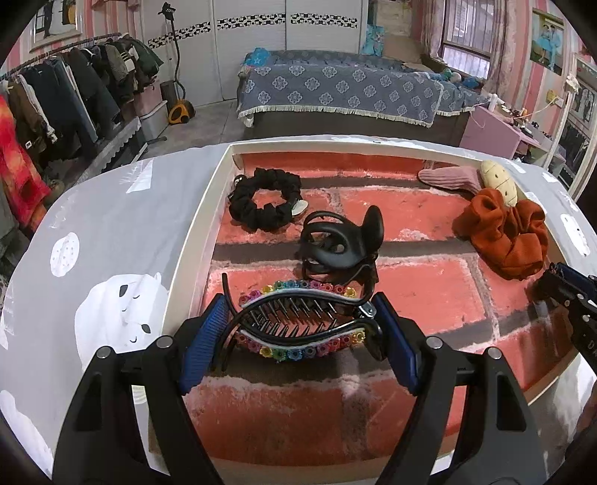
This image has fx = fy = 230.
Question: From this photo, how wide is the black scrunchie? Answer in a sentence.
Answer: The black scrunchie is approximately 5.7 cm in width.

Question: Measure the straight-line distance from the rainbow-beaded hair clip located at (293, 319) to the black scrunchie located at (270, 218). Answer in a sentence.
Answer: Measured point to point, the rainbow-beaded hair clip located at (293, 319) and the black scrunchie located at (270, 218) are 8.2 cm apart.

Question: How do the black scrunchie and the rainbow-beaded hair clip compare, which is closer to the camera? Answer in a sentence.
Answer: Looking at the black scrunchie and the rainbow-beaded hair clip, the camera sits closer to the rainbow-beaded hair clip.

